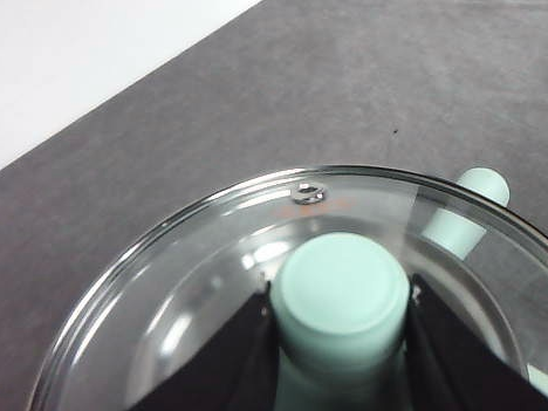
Input: Would the mint-green knob at x=338, y=292 go between two walls 1.8 centimeters apart?
Output: no
Input: How far is the mint-green knob at x=338, y=292 from me, looking through this camera?
Output: 11.0 centimeters
Input: depth from camera for the lid
Output: 18.0 centimeters
